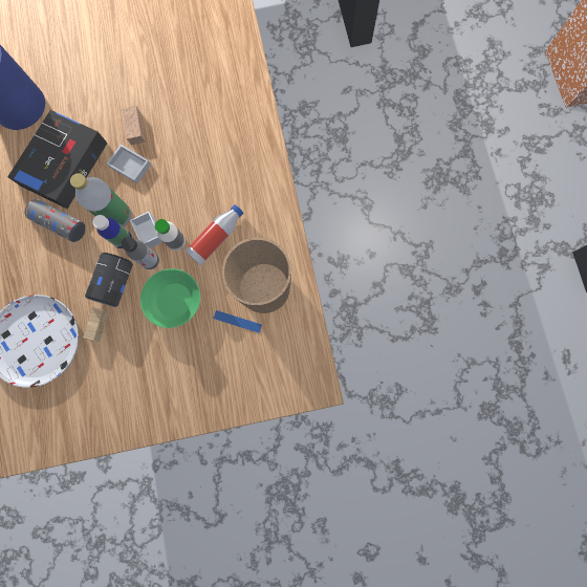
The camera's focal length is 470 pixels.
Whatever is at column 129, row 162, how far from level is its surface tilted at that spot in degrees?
0°

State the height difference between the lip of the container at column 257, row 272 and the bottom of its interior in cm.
16.3 centimeters

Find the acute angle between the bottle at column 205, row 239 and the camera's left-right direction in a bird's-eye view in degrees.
49°

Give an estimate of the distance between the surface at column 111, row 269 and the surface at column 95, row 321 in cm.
12.4 centimeters

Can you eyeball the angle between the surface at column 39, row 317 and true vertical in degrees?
90°

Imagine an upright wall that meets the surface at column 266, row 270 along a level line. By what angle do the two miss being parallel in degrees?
89°

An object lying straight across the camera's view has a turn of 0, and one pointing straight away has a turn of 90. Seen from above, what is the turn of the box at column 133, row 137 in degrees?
78°

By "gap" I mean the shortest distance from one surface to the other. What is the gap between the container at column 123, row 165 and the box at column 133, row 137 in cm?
1.6 centimeters

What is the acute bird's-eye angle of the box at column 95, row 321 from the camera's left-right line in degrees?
77°

